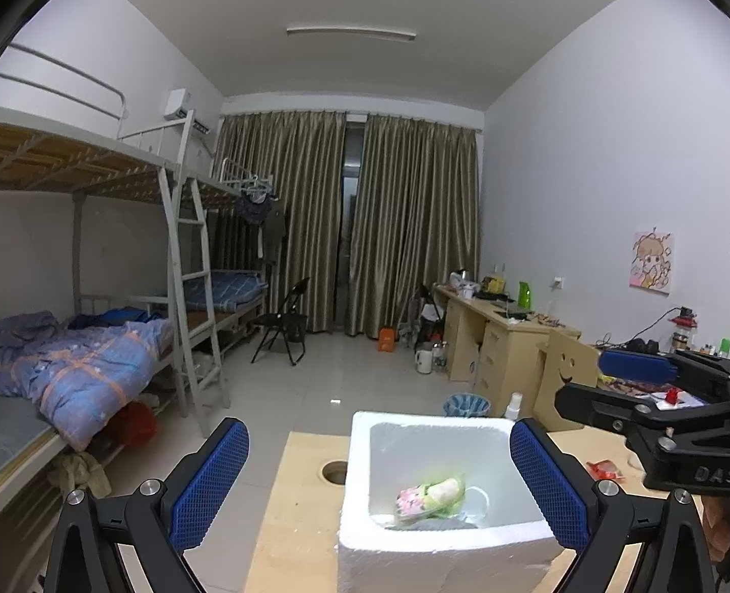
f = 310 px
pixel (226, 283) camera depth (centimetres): 309
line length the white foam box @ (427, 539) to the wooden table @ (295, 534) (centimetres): 23
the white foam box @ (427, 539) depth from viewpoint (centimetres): 15
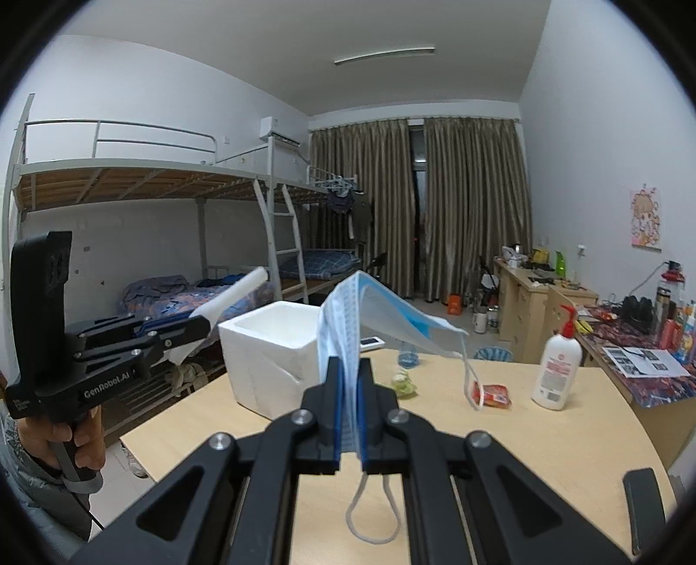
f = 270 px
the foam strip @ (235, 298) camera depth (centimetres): 20
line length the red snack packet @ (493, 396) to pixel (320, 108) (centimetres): 455
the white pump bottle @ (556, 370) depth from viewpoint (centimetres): 36
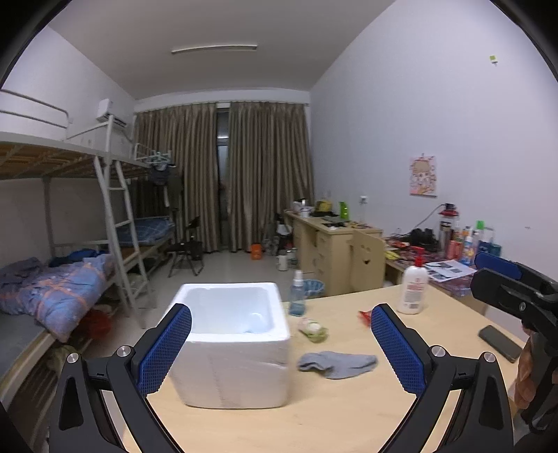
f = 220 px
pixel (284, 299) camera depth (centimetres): 213
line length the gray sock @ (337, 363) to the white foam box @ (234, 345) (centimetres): 25
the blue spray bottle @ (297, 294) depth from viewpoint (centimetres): 56
